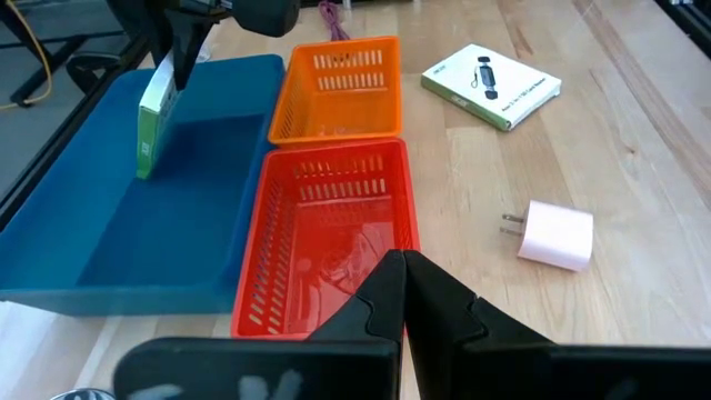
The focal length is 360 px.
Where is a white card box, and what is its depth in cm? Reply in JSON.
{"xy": [156, 111], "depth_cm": 28.4}
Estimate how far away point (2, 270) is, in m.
0.249
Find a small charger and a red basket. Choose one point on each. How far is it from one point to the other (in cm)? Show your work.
Small charger: pixel (556, 235), depth ≈ 24.7 cm
Red basket: pixel (328, 232), depth ≈ 30.0 cm
Gap across the image ≈ 16.1 cm
Depth gap = 30.0 − 24.7 = 5.3 cm
Straight-line distance = √(gap across the image² + depth gap²) = √(16.1² + 5.3²) = 16.9 cm
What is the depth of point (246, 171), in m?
0.357
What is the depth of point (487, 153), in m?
0.332
